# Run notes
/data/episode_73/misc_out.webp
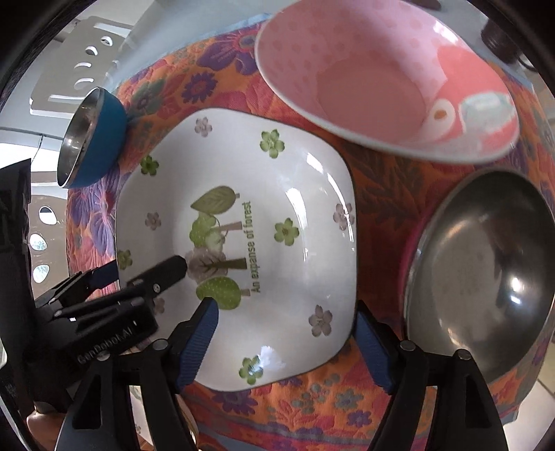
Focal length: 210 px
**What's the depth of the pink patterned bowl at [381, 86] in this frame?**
About 11.4 centimeters.

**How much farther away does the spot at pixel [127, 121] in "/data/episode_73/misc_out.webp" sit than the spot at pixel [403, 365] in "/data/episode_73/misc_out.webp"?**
Around 11.4 centimeters deeper.

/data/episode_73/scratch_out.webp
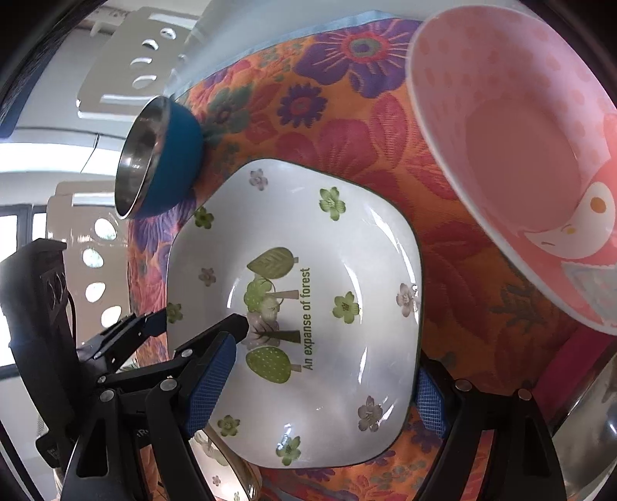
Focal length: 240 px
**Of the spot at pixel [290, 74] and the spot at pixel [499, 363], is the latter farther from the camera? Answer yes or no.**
No

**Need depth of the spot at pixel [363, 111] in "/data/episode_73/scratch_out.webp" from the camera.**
Depth: 12.1 centimeters.

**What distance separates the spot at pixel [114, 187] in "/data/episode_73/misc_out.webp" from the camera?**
Maybe 18.1 centimeters.

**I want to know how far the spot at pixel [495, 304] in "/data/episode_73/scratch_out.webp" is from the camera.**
Depth: 9.9 centimeters.

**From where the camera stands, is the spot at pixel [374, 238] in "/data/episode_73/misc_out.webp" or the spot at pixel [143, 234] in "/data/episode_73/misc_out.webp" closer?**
That would be the spot at pixel [374, 238] in "/data/episode_73/misc_out.webp".

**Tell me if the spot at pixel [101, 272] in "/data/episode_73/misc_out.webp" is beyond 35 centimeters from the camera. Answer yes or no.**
No

